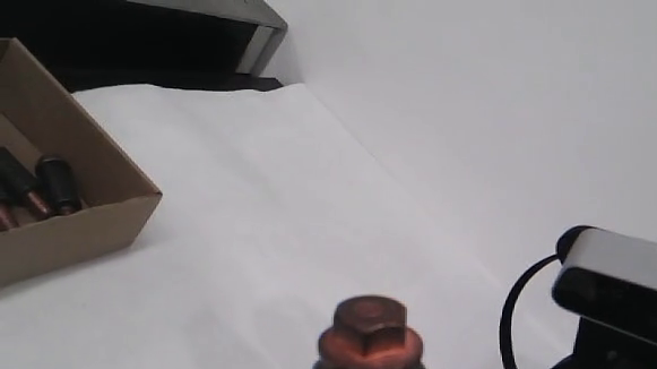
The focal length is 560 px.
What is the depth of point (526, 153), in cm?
67.0
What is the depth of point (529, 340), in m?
0.68
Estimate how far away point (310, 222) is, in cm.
54.8
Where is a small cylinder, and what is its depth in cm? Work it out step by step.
Location: (53, 170)
Edges: (46, 190), (74, 176)
Apparent size = √((74 − 46)² + (190 − 176)²) = 31 px
Real size ≈ 2.0 cm
Distance from the camera = focal length × real size / apparent size = 560 × 2.0 / 31 = 36.1 cm
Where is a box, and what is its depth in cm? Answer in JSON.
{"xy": [43, 121], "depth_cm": 37.5}
